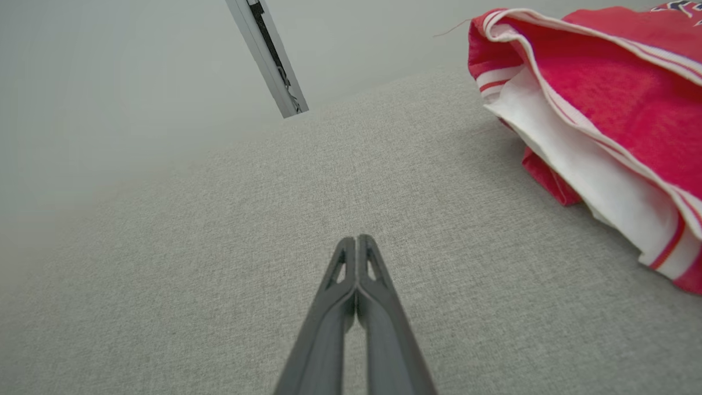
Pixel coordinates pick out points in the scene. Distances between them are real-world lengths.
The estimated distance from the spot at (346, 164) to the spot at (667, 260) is 8.3 inches.
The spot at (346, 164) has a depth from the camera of 10.2 inches.
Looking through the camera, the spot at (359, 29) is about 24.8 inches away.
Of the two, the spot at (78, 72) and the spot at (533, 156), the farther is the spot at (78, 72).
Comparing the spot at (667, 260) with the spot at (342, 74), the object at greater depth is the spot at (342, 74).
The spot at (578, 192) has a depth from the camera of 5.9 inches.
